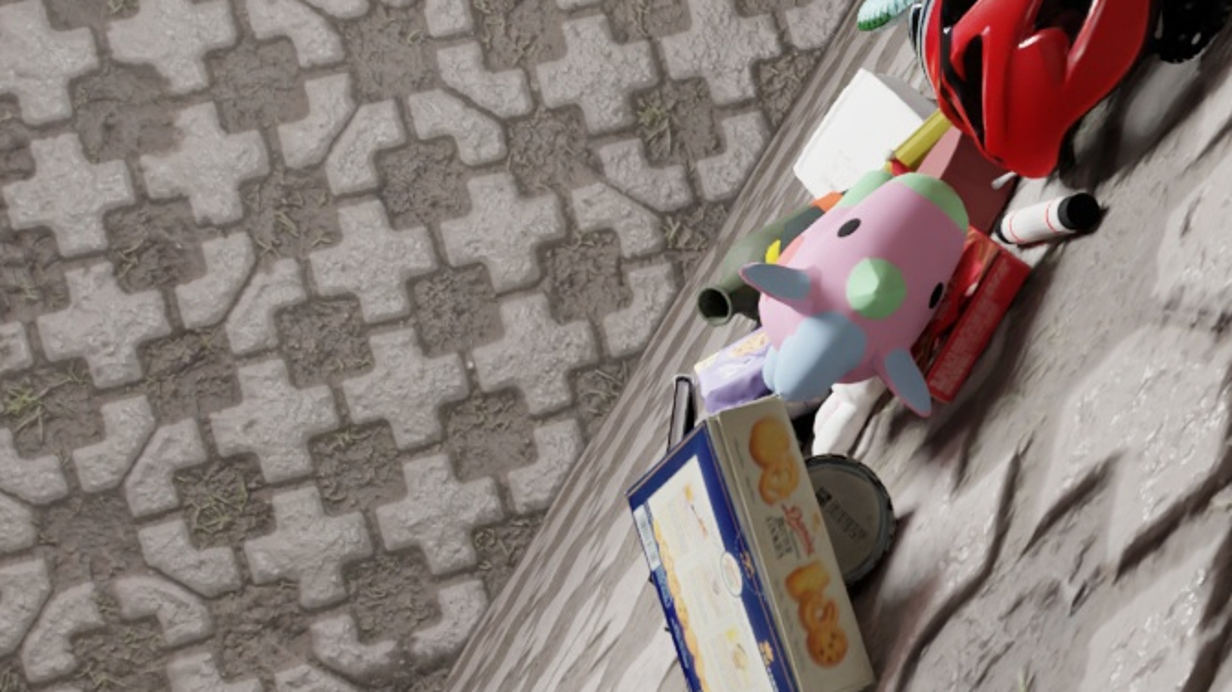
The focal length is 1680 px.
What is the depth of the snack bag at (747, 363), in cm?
126.2
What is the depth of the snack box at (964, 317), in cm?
97.6
